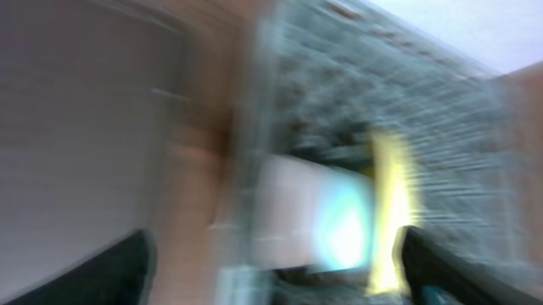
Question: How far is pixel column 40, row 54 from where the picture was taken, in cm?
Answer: 29.2 cm.

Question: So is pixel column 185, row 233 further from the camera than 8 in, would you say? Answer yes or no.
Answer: Yes.

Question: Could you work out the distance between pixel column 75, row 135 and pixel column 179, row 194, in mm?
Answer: 125 mm.

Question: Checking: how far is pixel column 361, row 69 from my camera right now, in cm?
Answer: 45.1 cm.

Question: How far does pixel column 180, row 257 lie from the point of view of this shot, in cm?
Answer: 30.6 cm.

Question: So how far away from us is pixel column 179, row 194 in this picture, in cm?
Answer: 31.8 cm.

